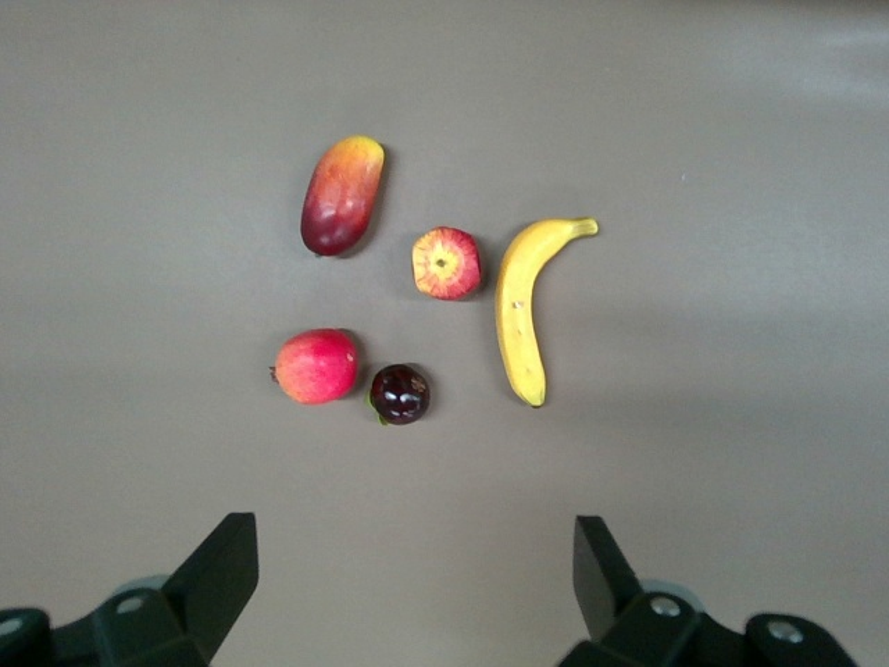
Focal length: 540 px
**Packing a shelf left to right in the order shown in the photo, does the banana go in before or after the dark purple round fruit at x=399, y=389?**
After.

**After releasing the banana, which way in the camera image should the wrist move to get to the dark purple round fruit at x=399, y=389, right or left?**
Left.

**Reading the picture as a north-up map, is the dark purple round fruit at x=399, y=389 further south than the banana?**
Yes.

